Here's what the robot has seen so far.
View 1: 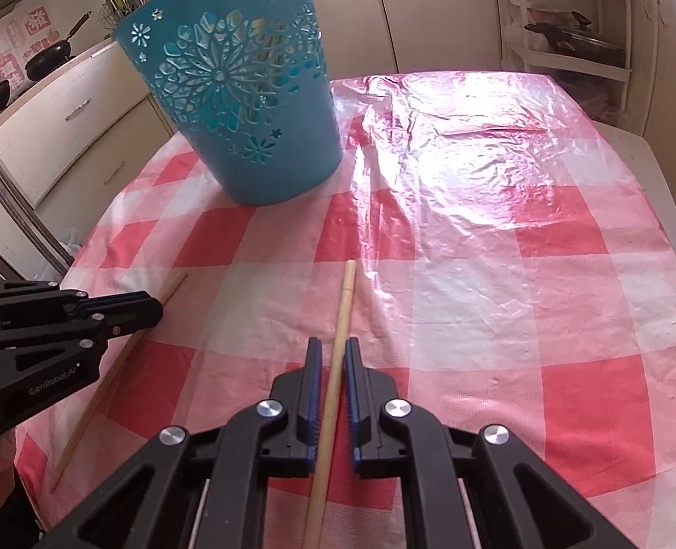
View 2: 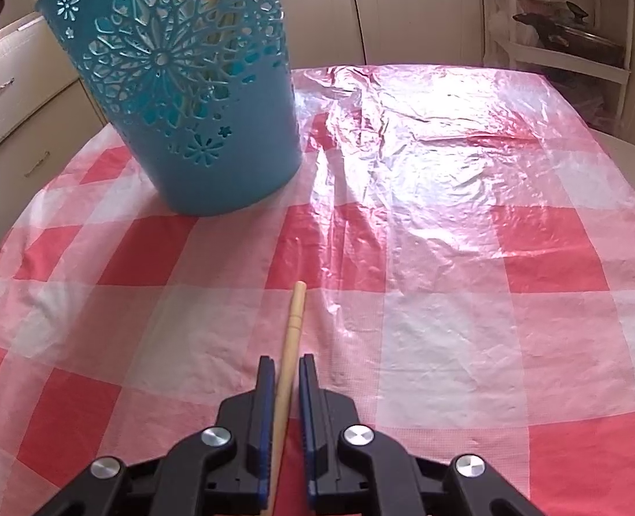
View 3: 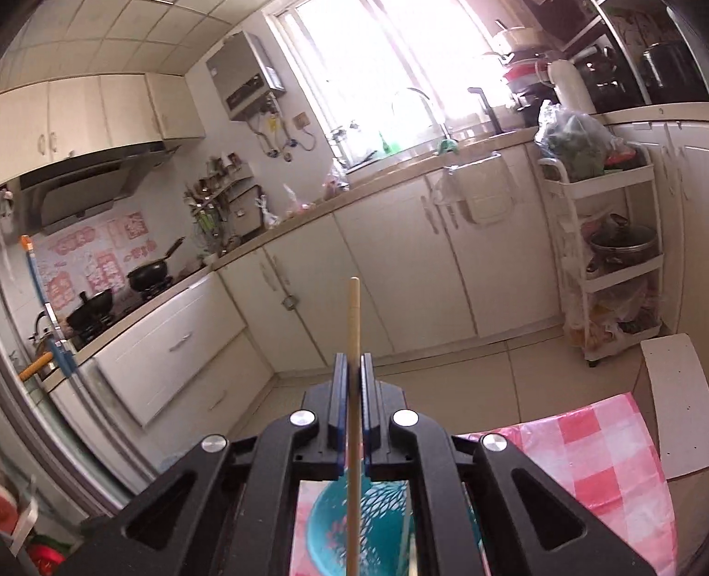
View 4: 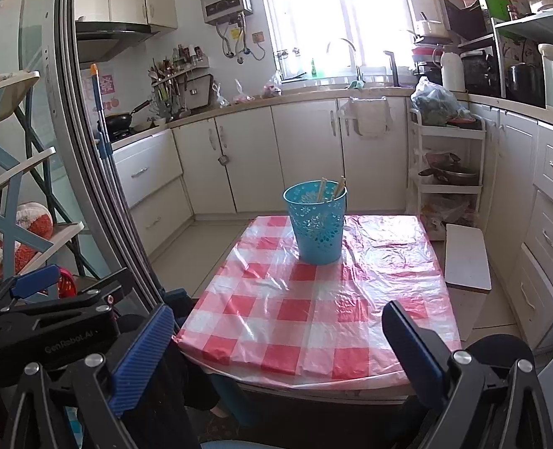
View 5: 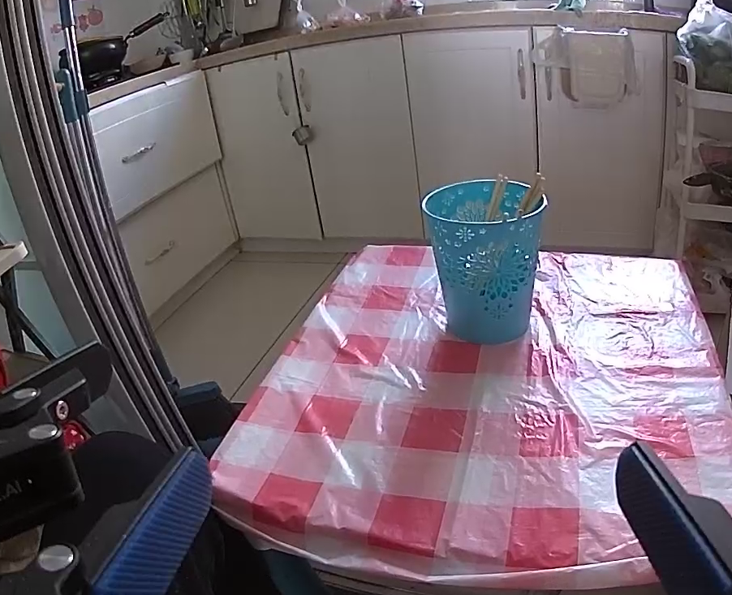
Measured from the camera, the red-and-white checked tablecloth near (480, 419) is 46.4 centimeters away.
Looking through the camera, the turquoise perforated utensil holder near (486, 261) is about 50.0 centimeters away.
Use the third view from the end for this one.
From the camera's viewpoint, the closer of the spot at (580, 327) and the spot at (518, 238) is the spot at (580, 327).
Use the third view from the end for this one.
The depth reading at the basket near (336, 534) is 16.0 centimeters.
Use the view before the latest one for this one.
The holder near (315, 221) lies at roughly 51.0 centimeters from the camera.
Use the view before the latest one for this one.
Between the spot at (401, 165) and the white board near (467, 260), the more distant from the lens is the spot at (401, 165).
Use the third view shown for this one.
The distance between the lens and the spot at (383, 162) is 143.8 centimeters.
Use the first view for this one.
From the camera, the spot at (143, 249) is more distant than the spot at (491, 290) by 9.5 centimeters.
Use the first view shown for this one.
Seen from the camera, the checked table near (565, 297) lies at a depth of 11.7 centimeters.
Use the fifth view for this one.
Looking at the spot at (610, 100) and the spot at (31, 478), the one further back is the spot at (610, 100).
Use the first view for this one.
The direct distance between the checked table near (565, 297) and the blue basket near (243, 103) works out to 19.1 centimeters.
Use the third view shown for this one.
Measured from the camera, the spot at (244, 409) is 129.0 centimeters away.
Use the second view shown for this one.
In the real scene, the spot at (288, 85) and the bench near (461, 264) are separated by 13.2 centimeters, point to point.
